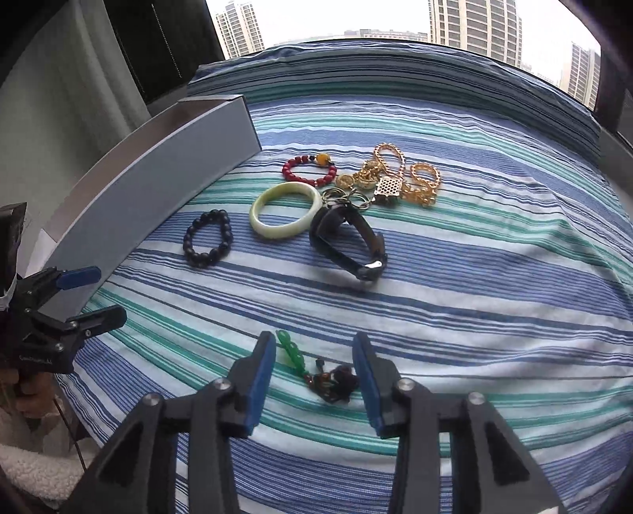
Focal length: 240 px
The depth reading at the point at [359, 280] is 19.9 centimeters.
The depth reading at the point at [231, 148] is 30.6 centimeters.
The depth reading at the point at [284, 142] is 34.7 centimeters.
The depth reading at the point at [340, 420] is 14.3 centimeters.
